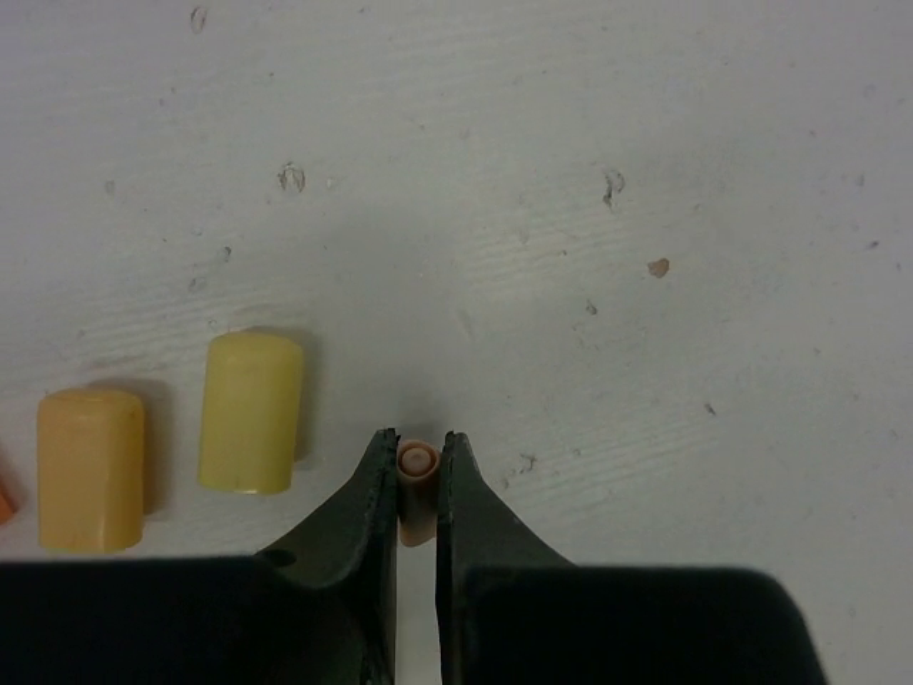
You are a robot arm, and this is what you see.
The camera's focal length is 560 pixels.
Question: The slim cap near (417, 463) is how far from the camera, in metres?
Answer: It's about 0.126 metres away.

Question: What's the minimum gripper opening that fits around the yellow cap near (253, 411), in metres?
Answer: The yellow cap near (253, 411): about 0.024 metres.

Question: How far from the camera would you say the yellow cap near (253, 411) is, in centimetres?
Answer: Estimated at 13.8 centimetres.

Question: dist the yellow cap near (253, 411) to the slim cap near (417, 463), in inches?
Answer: About 1.8 inches.

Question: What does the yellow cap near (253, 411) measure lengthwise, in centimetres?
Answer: It's 4.1 centimetres long.

